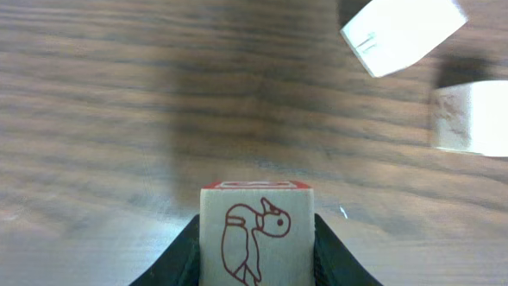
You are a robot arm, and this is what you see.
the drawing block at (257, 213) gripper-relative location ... right: 0.002 metres, then up: 0.019 metres, then back: 0.013 metres
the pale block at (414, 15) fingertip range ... 0.107 metres
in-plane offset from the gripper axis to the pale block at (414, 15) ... right: 0.067 metres, then up: 0.065 metres
